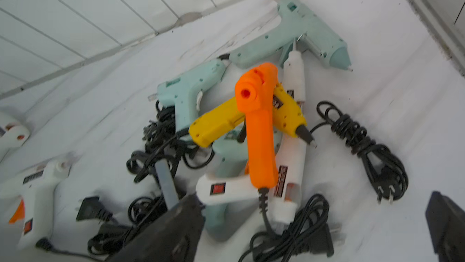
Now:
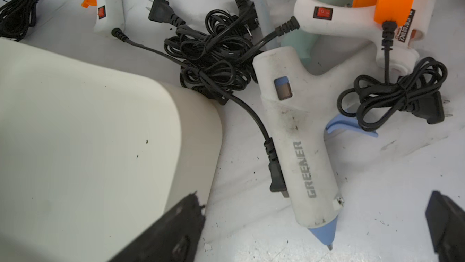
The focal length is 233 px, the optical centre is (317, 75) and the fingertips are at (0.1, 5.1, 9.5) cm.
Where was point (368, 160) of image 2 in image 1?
out of view
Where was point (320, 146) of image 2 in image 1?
out of view
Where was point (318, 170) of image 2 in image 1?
out of view
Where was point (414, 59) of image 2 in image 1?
[292, 209]
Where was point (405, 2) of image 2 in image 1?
[267, 174]
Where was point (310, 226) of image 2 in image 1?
out of view
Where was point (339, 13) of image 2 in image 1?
[231, 185]
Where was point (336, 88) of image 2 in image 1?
[237, 252]
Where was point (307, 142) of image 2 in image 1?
out of view
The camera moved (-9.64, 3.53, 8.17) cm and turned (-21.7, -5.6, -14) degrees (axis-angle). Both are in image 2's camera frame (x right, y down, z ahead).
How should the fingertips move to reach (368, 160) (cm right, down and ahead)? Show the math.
Match in image 1: out of view, so can't triangulate
Depth by eye ≈ 22.3 cm
Right of the camera ≈ 4.9 cm
Down from the camera ≈ 7.6 cm
Offset = (right, down, depth) − fingertips = (4.9, 7.6, 22.3) − (0.1, 5.1, 9.5) = (4.8, 2.5, 12.8) cm
Would closing now pinch that exact spot? no
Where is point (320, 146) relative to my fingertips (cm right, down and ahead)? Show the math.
Match in image 1: out of view, so can't triangulate
Depth by eye ≈ 19.6 cm
Right of the camera ≈ 0.3 cm
Down from the camera ≈ 5.6 cm
Offset = (right, down, depth) − fingertips = (0.3, 5.6, 19.6) − (0.1, 5.1, 9.5) = (0.2, 0.5, 10.1) cm
Would closing now pinch that exact spot? no
